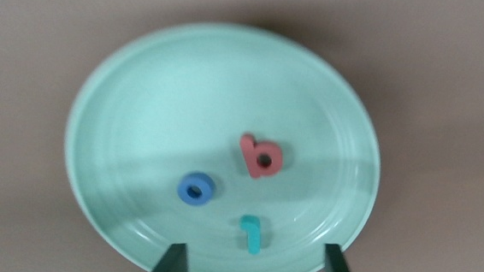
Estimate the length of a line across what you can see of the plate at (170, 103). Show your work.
Real size ≈ 19.5 cm
Opposite edges: (73, 101), (370, 212)
Apparent size = sqrt((370 - 73)^2 + (212 - 101)^2) = 317 px
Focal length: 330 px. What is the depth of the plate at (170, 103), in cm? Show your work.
Distance = focal length * real size / apparent size = 330 * 19.5 / 317 = 20.3 cm
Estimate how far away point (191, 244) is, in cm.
25.2
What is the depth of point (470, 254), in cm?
27.3
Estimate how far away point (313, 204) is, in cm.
23.8
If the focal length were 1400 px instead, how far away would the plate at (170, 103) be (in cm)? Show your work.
Distance = focal length * real size / apparent size = 1400 * 19.5 / 317 = 86.1 cm
